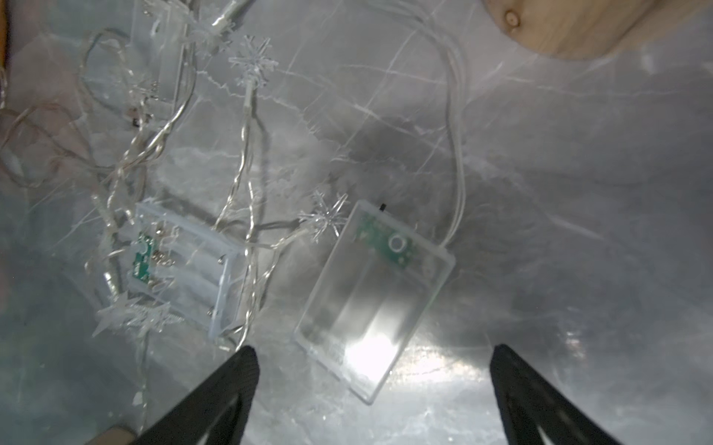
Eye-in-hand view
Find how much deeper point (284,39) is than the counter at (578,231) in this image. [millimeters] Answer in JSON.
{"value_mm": 38}
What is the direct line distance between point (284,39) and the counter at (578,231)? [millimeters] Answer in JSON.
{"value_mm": 176}
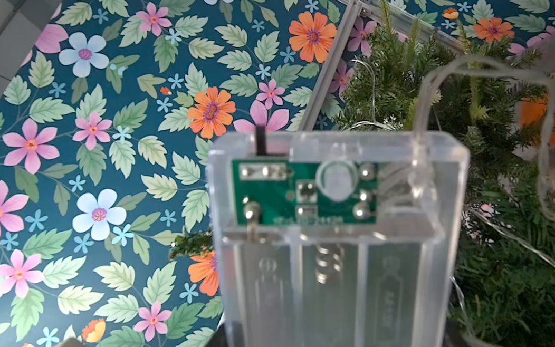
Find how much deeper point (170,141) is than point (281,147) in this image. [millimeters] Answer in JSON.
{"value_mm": 687}
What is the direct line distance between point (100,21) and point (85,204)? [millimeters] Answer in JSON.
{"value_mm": 346}
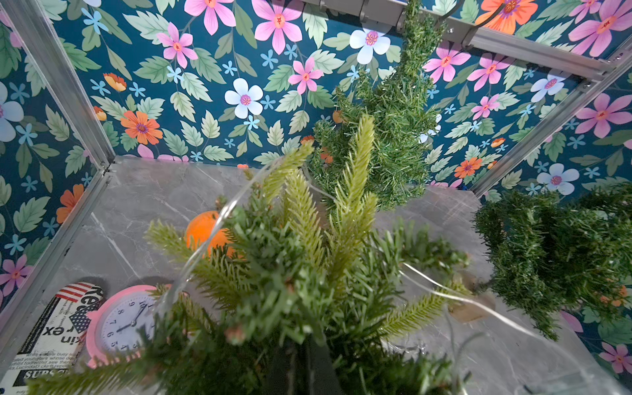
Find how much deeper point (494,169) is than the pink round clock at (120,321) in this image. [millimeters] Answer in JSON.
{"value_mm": 432}
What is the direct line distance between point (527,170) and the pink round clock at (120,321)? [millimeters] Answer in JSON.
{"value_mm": 1081}
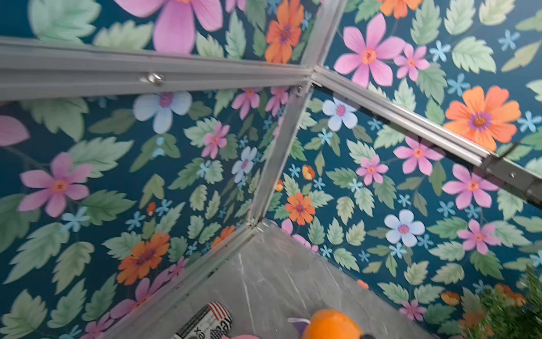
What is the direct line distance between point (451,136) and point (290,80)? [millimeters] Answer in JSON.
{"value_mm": 337}
